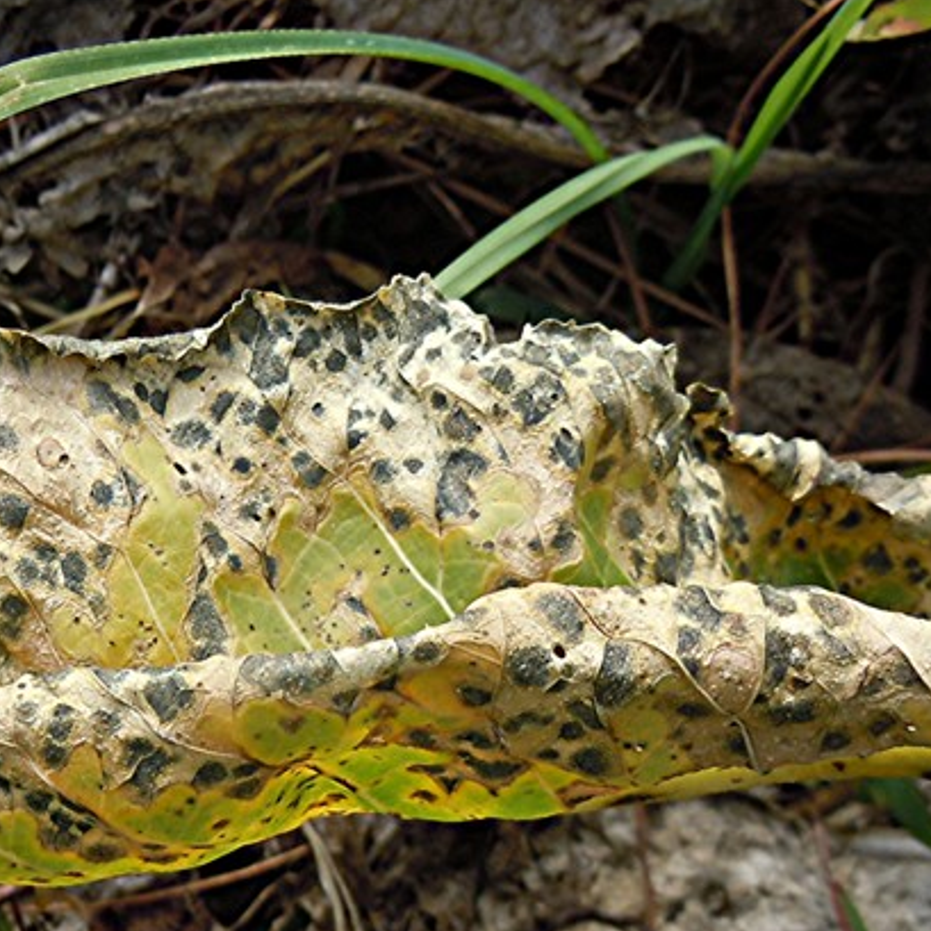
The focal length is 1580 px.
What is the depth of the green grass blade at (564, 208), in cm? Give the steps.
Edge pixels: (436, 286), (707, 136)
Actual size ≈ 9.0 cm
Apparent size = √((707 - 436)² + (286 - 136)²) = 310 px
Distance = focal length · actual size / apparent size = 1580 · 9.0 / 310 = 45.9 cm
